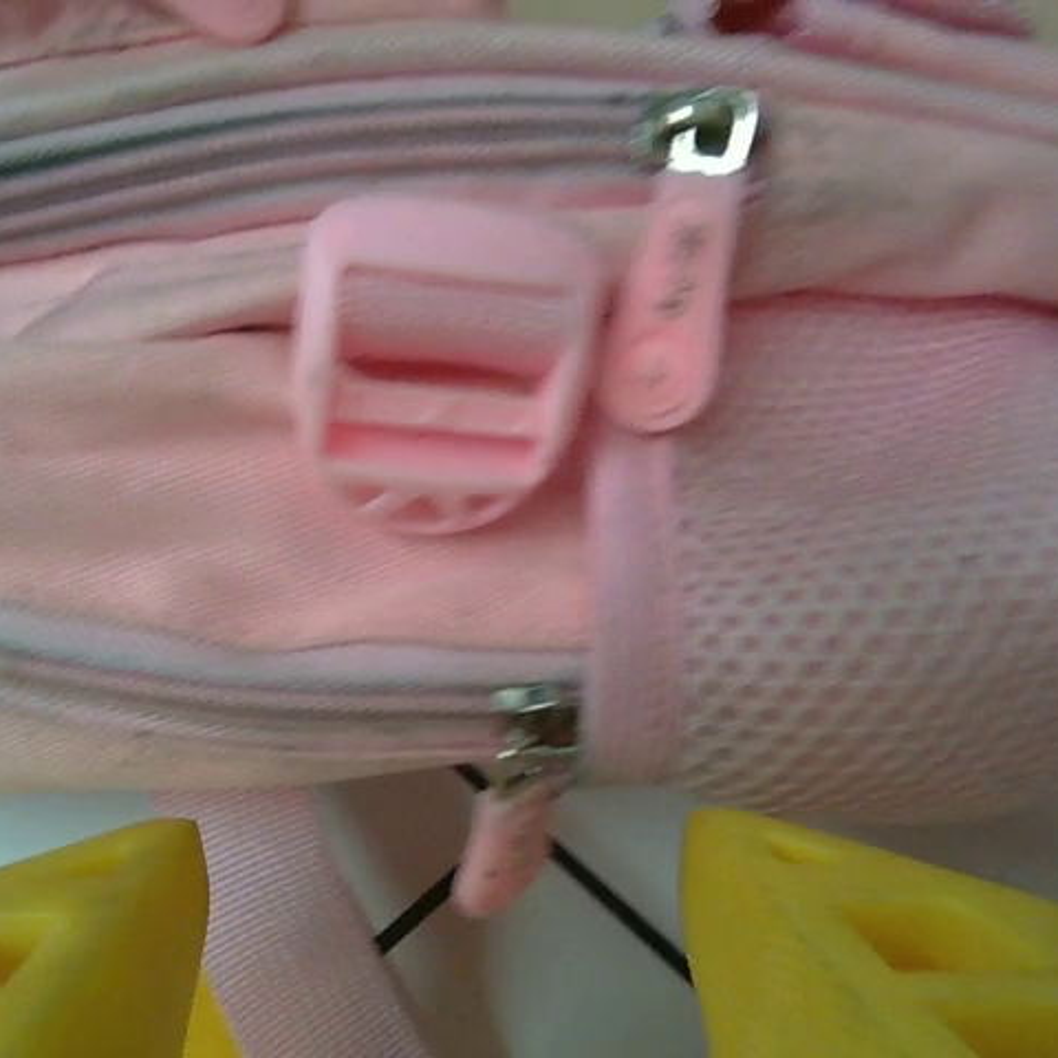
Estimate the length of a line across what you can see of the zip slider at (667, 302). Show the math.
Real span ≈ 4.1 cm
Endpoints: (646, 430), (702, 93)
Span in pixels = sqrt((702 - 646)^2 + (430 - 93)^2) = 342 px
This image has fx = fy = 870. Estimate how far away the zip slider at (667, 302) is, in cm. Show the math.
Distance from the camera = focal length * real span / span in pixels = 870 * 4.1 / 342 = 10.4 cm
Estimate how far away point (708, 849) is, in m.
0.084
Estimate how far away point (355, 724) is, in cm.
11.2
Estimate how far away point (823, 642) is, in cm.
9.8
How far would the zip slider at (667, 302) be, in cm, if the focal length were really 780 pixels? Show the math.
Distance from the camera = focal length * real span / span in pixels = 780 * 4.1 / 342 = 9.4 cm
